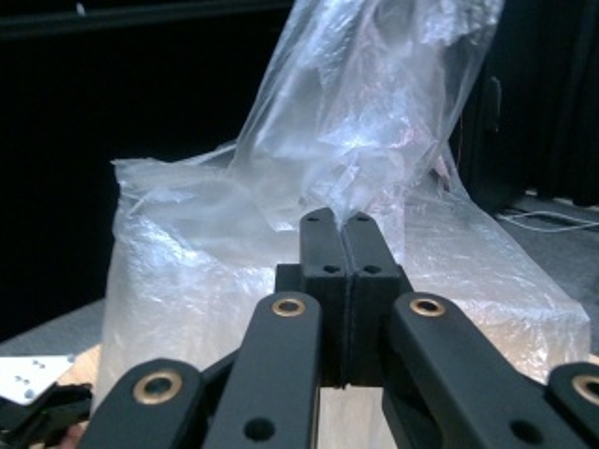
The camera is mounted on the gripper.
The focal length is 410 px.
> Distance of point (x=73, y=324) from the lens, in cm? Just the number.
134.8
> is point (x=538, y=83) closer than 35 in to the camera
No
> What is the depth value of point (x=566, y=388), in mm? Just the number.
56
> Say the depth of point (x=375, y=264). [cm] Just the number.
8.4
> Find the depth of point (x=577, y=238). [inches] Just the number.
70.4
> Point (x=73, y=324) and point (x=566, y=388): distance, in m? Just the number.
1.549
